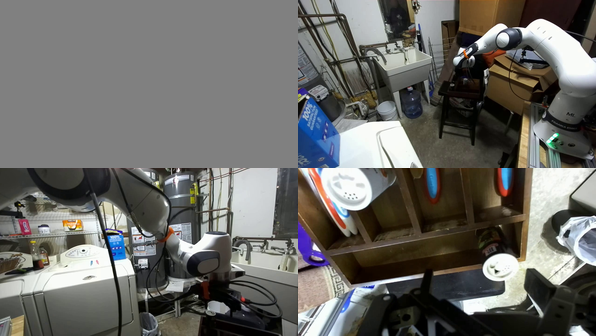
the lined bin at (587, 238) distance from viewpoint: 933 mm.
the spot at pixel (375, 324) distance from viewpoint: 86 mm.
the spot at pixel (474, 318) distance from viewpoint: 81 mm.
the spot at pixel (454, 328) distance from viewpoint: 78 mm.
